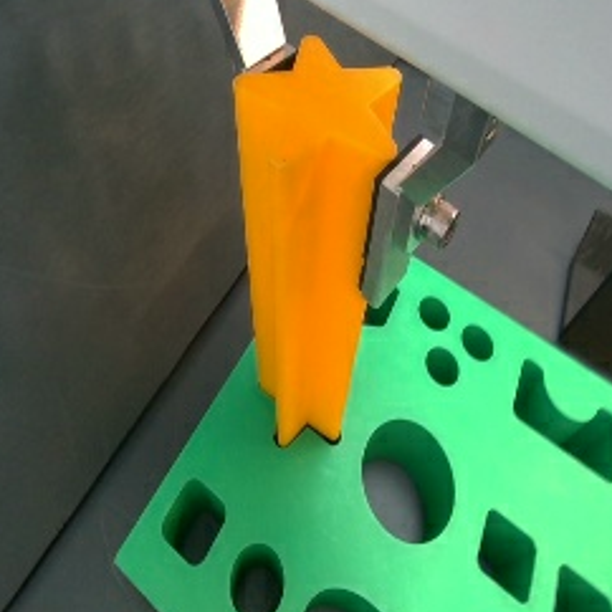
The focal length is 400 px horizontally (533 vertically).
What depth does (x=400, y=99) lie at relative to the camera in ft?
1.612

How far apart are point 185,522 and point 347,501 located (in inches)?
3.81

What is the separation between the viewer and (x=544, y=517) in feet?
0.734

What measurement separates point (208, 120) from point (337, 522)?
0.795 feet

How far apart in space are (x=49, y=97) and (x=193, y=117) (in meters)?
0.100

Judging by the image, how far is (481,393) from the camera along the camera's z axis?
0.839 feet

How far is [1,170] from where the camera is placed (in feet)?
0.705

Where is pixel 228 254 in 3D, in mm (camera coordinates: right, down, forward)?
(-66, -33, 336)

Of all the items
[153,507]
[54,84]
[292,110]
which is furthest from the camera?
[54,84]

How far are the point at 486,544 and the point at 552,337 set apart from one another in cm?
16.8

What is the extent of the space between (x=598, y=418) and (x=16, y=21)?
1.314ft

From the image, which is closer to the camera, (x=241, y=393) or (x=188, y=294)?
(x=241, y=393)

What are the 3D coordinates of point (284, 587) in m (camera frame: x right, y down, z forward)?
(-0.011, 0.106, 0.197)

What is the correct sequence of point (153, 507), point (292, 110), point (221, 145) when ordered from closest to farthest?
point (292, 110), point (153, 507), point (221, 145)

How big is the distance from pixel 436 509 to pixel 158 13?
0.315 meters

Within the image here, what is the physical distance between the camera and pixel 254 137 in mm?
124

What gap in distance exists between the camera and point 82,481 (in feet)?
0.822

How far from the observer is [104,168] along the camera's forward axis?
0.256m

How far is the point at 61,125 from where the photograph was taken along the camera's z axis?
236mm

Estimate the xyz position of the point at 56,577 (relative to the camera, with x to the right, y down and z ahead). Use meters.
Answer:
(-0.150, 0.123, 0.234)

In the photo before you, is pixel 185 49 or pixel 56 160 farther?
pixel 185 49

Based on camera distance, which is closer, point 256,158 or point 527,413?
point 256,158

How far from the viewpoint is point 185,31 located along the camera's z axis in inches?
11.60
